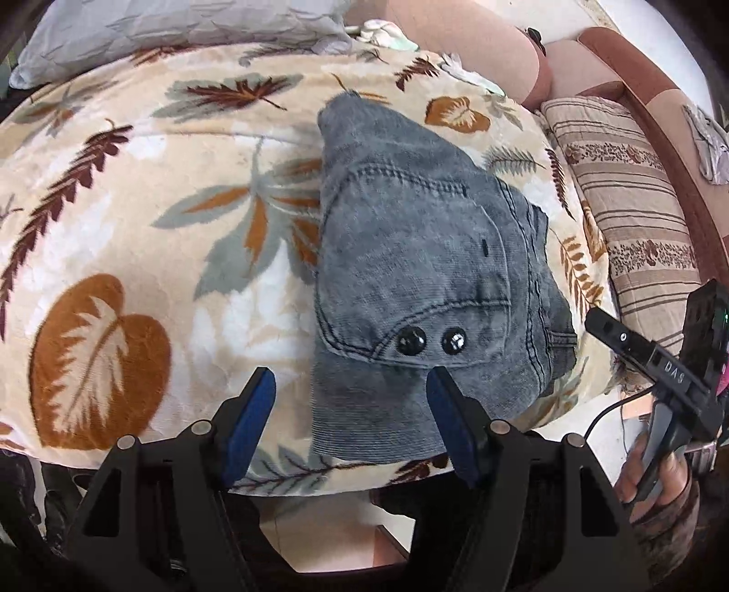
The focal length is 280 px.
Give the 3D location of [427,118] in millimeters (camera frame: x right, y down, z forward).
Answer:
(105, -246, 315)

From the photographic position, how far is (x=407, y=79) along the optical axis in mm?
335

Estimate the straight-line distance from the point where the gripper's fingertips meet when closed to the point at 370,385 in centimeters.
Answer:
1.2

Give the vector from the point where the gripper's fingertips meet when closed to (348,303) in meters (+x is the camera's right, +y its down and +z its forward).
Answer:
(-0.001, -0.033, 0.004)

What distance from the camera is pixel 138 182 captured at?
16.2 centimetres

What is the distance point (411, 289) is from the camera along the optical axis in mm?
135

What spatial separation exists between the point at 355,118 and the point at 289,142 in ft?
0.279

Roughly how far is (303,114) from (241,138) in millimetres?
75

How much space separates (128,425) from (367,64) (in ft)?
1.669

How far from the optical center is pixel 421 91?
339 millimetres

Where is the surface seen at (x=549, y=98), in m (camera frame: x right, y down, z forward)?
(0.565, -0.569, 0.484)

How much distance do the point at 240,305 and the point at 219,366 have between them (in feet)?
0.131

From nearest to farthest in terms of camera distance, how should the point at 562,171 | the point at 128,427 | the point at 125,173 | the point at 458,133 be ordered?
1. the point at 128,427
2. the point at 125,173
3. the point at 458,133
4. the point at 562,171

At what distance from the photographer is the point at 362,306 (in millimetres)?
133

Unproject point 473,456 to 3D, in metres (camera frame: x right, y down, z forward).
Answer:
(0.035, 0.045, 0.066)

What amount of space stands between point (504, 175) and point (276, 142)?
0.312m

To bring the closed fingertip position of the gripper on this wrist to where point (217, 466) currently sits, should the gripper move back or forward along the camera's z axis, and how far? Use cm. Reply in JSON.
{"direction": "back", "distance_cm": 7.0}

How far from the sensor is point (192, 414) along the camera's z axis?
140mm

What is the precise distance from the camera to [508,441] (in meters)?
0.064

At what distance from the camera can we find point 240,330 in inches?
6.32

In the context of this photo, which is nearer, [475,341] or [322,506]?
[475,341]

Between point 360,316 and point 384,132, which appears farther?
point 384,132

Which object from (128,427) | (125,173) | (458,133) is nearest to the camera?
(128,427)

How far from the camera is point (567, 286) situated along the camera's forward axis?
29.3 centimetres

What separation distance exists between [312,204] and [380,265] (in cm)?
10.0

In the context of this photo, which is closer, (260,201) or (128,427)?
(128,427)

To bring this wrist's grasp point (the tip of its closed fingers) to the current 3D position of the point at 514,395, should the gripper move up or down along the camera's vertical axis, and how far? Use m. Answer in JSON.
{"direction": "down", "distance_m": 0.030}
